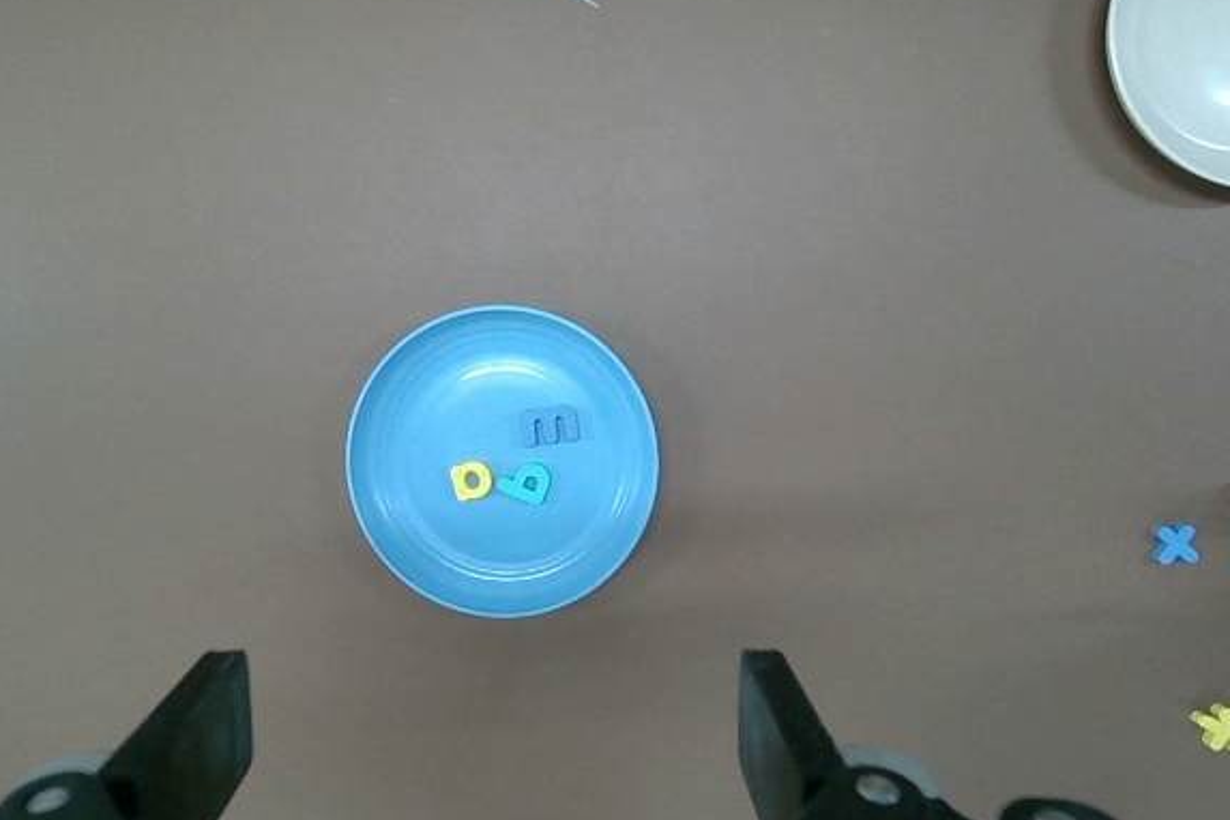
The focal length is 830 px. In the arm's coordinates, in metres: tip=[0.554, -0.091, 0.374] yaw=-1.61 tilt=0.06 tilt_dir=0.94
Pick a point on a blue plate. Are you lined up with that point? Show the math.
Blue plate: at (503, 436)
Going straight down, the gripper lands at: (566, 421)
Error right in the picture ≈ -0.041 m
Error up in the picture ≈ -0.011 m
Picture right, in the arm's axes = (cos(yaw), sin(yaw)) = (cos(-1.61), sin(-1.61)) = (-0.039, -0.999)
Picture up, in the arm's axes = (-sin(yaw), cos(yaw)) = (0.999, -0.039)
Move = error right × picture right + error up × picture up = -0.041 × (-0.039, -0.999) + (-0.011) × (0.999, -0.039) = (-0.009, 0.041) m
Goal = tip + move = (0.554, -0.091) + (-0.009, 0.041) = (0.545, -0.050) m
Length of the move = √((-0.009)² + 0.041²) = 0.042 m
Lined up (within 0.02 m)? 0.042 ≥ 0.02, so no
